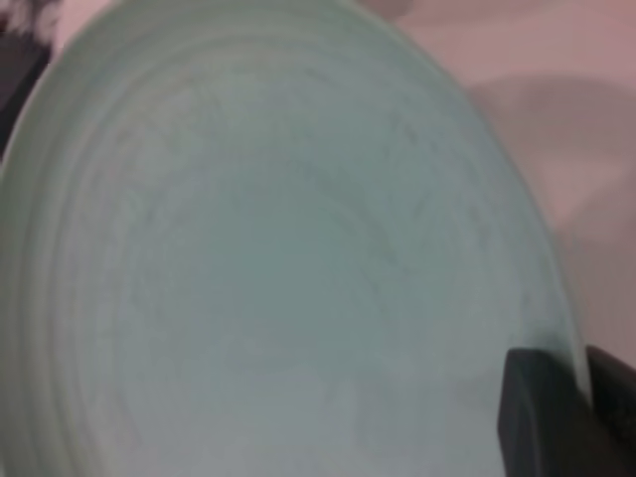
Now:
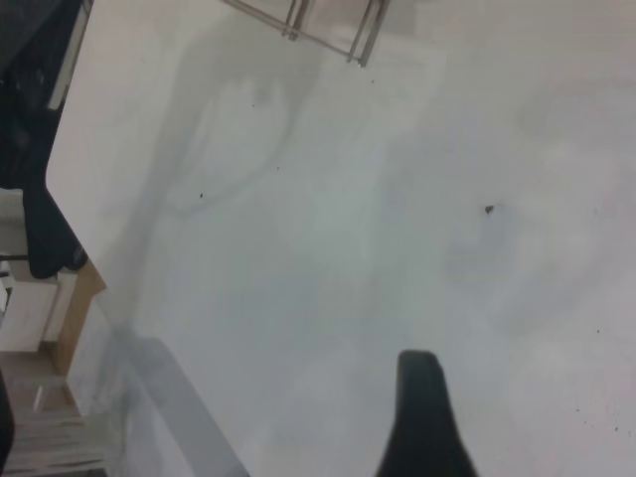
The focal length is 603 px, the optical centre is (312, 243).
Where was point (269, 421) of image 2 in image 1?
out of view
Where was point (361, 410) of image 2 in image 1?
out of view
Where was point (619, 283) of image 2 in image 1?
out of view
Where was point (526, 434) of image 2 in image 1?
out of view
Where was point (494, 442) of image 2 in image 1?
out of view
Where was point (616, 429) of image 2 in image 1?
out of view
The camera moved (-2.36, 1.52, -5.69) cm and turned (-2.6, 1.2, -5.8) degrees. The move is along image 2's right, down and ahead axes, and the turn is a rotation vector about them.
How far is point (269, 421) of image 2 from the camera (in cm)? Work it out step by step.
Same point in image 1: out of view, so can't triangulate
Depth by eye ≈ 40.8 cm
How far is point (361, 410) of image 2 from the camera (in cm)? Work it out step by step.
Same point in image 1: out of view, so can't triangulate
Depth by eye ≈ 34.6 cm
